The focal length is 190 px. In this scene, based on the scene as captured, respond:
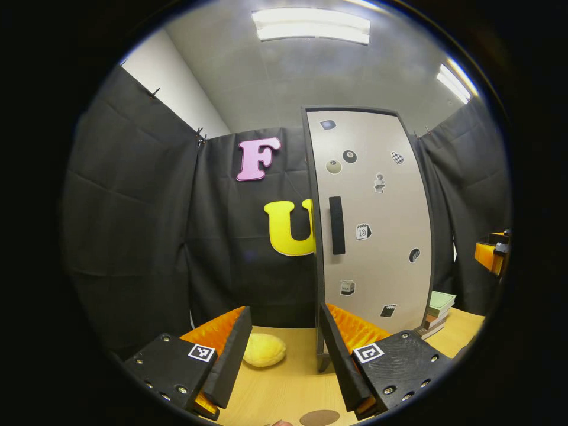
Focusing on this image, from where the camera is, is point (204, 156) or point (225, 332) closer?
point (225, 332)

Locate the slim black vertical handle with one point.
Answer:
[336, 226]

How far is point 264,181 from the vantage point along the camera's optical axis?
130.8cm

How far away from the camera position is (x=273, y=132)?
134.8 centimetres

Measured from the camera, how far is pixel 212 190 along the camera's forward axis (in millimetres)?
1392

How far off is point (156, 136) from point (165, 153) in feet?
0.625

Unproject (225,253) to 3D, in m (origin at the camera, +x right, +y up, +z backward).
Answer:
(-0.424, -0.334, -1.294)

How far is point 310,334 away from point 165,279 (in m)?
1.092

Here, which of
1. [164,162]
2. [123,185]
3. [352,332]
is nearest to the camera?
[352,332]

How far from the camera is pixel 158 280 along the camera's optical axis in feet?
3.427

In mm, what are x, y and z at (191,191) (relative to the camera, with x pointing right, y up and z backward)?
(-789, 212, -1470)

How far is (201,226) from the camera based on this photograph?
53.94 inches

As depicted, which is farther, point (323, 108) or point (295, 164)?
point (295, 164)

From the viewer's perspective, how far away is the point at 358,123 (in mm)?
580

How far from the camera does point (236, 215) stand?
129.9 cm

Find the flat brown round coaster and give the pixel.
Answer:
(319, 418)

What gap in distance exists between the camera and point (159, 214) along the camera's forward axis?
1167mm

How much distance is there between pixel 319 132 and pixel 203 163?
1.225 m

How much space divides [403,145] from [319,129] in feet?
1.077
